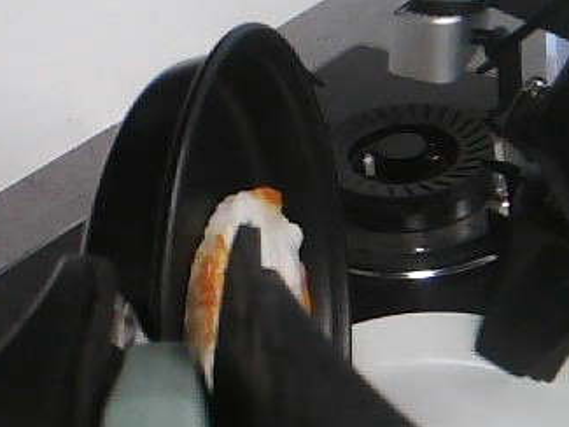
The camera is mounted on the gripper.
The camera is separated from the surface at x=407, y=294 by 508 mm.
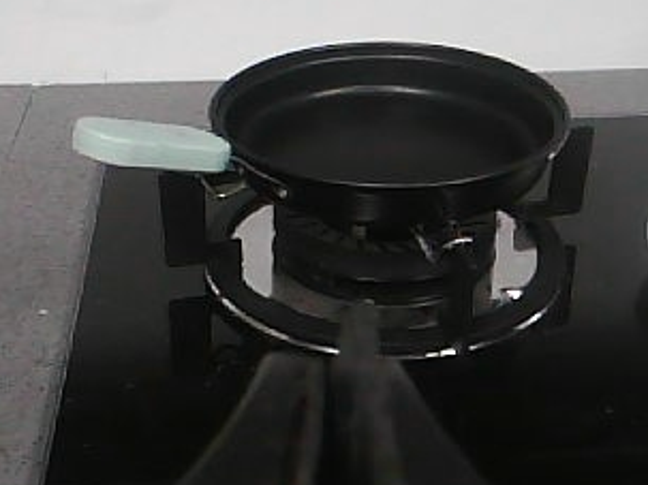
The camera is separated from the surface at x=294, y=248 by 492 mm.
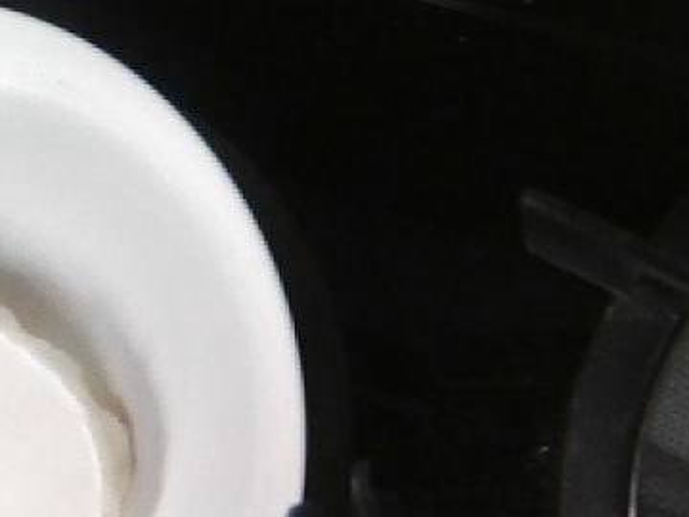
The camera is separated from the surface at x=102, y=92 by 185 mm.
